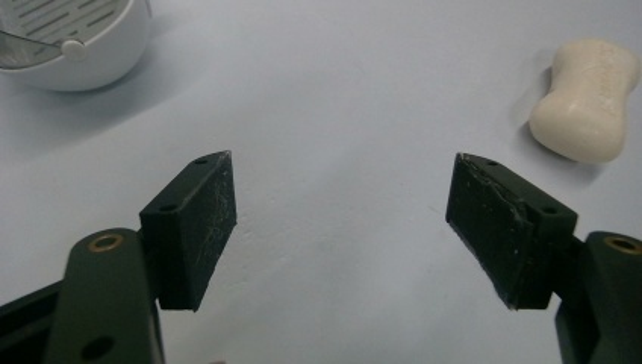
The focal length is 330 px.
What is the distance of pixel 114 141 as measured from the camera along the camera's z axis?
189 mm

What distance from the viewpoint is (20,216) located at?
168 millimetres

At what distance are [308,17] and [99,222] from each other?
7.54 inches

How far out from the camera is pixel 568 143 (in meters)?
0.19

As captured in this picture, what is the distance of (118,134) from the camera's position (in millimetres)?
191

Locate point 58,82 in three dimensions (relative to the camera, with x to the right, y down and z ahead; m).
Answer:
(-0.141, -0.053, 0.175)

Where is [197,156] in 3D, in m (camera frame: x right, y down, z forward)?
(-0.070, -0.014, 0.188)

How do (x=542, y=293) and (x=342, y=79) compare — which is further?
(x=342, y=79)

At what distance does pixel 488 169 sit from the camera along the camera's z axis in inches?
3.62

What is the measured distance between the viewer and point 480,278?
6.59 inches

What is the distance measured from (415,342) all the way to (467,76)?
0.18 meters

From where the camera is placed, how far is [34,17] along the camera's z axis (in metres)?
0.19

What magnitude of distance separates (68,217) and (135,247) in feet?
0.45

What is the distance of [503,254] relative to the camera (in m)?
0.08

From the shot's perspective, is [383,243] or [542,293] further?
[383,243]

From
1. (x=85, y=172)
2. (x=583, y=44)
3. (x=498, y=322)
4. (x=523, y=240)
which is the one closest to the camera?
(x=523, y=240)

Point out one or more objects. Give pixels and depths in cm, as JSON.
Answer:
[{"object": "soap bar", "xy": [588, 97], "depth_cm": 18.7}, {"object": "soap dish", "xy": [71, 41], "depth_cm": 16.2}]

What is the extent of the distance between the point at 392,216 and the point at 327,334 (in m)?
0.07
